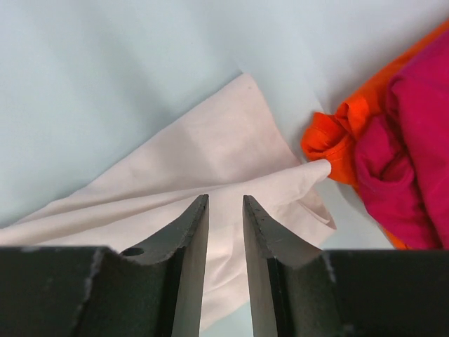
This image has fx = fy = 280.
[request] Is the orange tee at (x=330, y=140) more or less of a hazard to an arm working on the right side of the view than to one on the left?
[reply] more
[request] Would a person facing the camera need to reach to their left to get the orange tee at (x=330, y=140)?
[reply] yes
